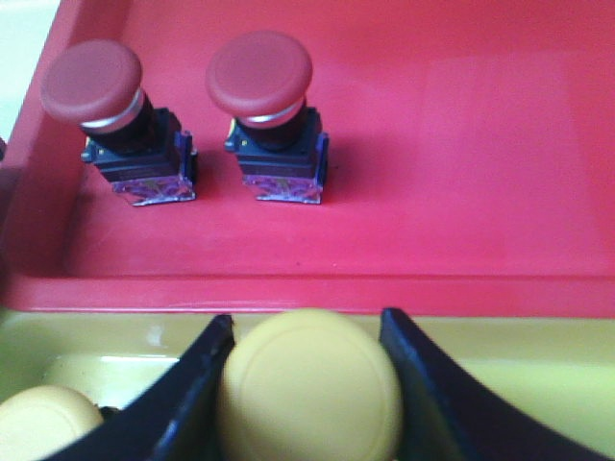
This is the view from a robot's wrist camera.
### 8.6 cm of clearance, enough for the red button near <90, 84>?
yes

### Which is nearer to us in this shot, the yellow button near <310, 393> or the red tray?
Of the yellow button near <310, 393> and the red tray, the camera is closer to the yellow button.

